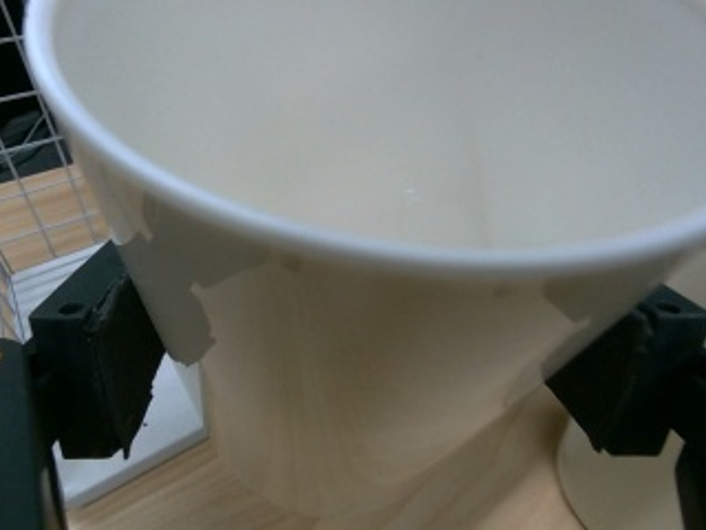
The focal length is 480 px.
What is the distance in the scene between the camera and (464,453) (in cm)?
21.6

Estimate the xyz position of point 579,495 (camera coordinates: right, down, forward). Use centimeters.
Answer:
(8.9, 9.1, 19.7)

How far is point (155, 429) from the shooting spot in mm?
200

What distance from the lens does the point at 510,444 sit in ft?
0.725

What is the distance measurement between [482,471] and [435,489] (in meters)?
0.022

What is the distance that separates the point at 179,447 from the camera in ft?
0.665

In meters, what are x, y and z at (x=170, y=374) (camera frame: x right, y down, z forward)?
(-0.086, 0.052, 0.220)

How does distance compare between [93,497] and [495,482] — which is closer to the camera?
[93,497]

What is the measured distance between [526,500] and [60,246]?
11.79 inches

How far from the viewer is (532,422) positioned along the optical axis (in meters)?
0.230

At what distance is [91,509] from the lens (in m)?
0.187

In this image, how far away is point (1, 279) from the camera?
262mm

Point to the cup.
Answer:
(396, 321)

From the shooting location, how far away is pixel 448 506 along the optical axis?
0.199 meters

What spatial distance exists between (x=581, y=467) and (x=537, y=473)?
2.0 centimetres

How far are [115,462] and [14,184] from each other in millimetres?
270
